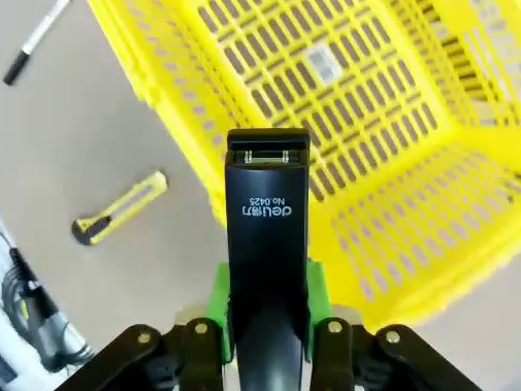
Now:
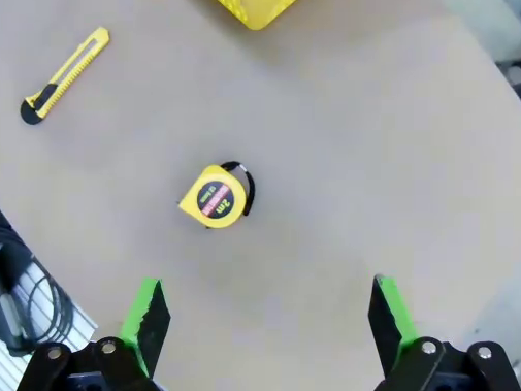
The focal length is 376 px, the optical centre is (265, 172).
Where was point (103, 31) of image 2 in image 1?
[161, 178]
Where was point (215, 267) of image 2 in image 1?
[235, 382]
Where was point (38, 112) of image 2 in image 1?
[90, 239]
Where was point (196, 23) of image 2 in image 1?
hidden
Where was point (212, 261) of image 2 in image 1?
[233, 378]
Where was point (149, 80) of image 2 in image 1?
[203, 238]
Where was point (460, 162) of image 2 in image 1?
[457, 341]
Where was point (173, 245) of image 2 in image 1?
hidden
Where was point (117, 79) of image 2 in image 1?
[171, 229]
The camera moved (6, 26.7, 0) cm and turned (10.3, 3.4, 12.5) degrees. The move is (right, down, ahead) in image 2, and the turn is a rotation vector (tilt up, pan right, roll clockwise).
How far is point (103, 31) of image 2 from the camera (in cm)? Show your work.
In image 1: (161, 178)
Lens distortion: too large to triangulate
Estimated depth: about 38.5 cm
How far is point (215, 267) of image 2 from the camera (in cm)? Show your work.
In image 1: (235, 382)
Lens distortion: too large to triangulate
Estimated depth: about 40.2 cm
